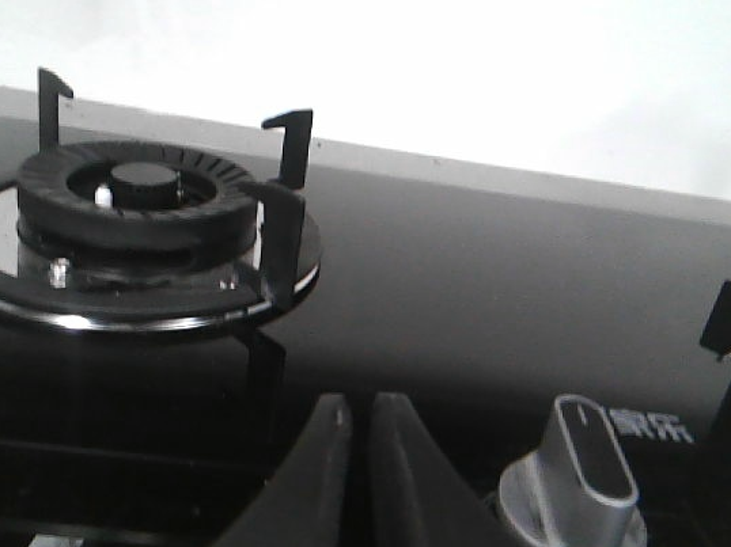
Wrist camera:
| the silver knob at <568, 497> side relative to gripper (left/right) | Right. |
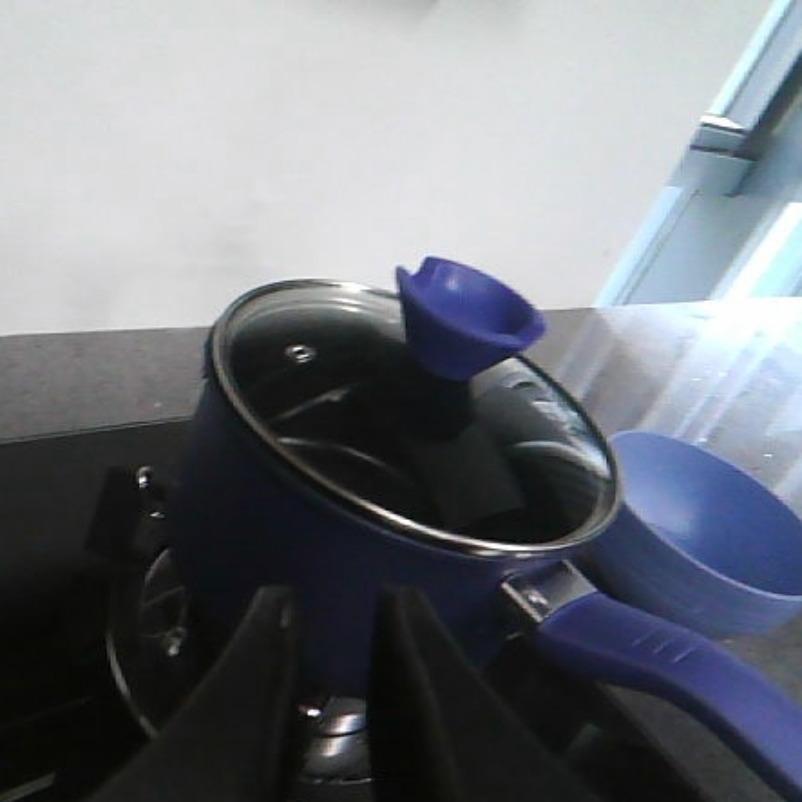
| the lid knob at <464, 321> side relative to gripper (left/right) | Right. |
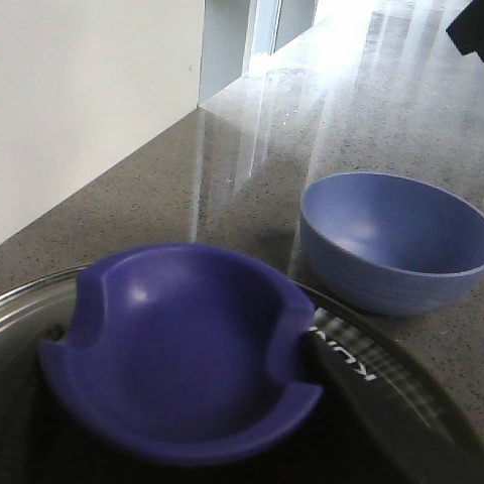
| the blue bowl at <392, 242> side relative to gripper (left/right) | Right. |
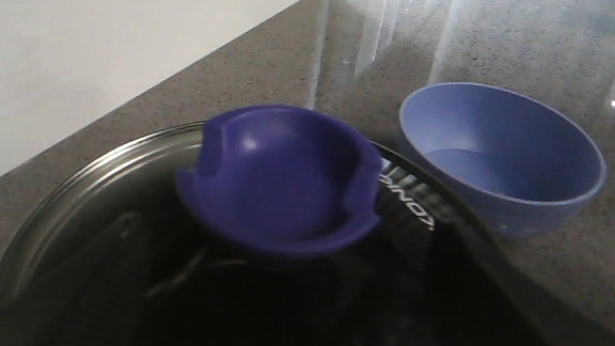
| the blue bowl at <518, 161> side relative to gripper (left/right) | Right. |
